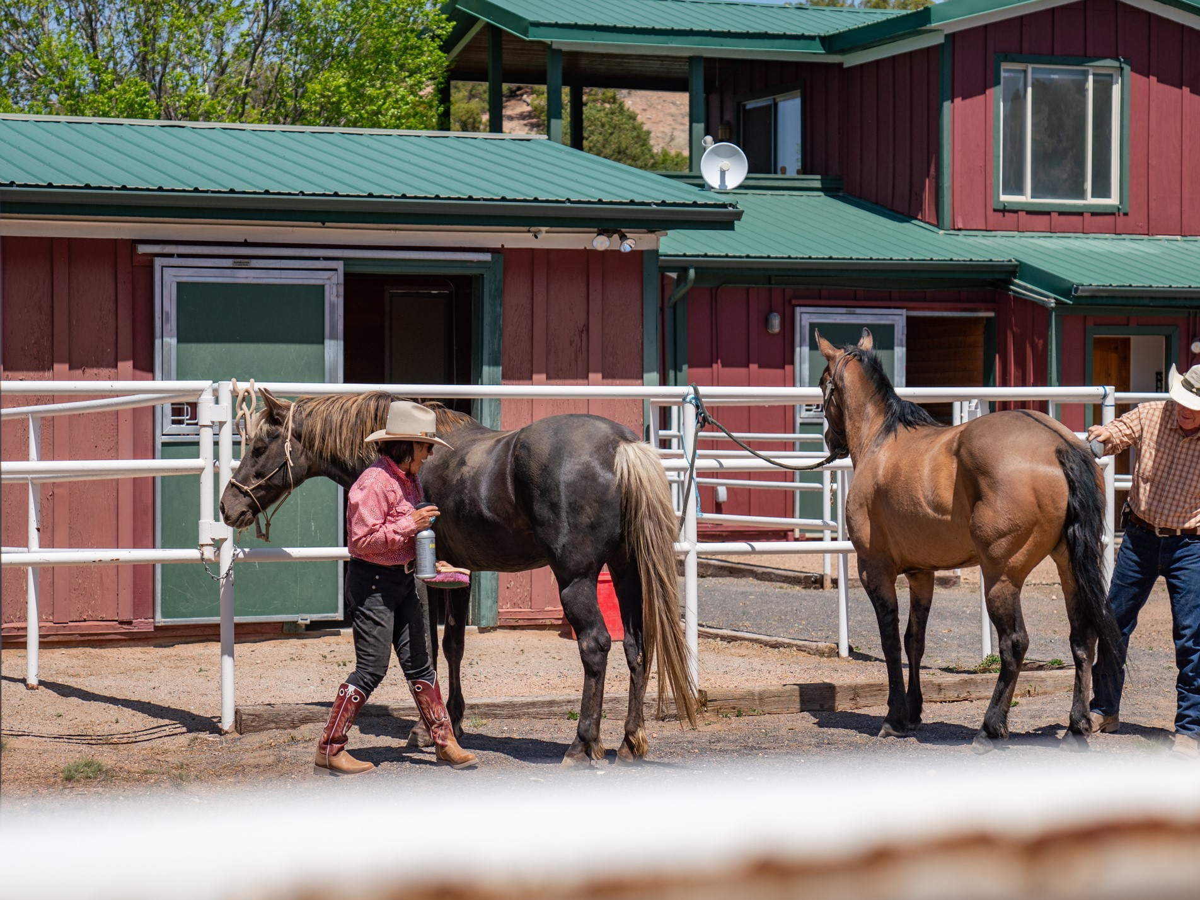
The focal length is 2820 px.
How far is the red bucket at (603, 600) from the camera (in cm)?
1377.3
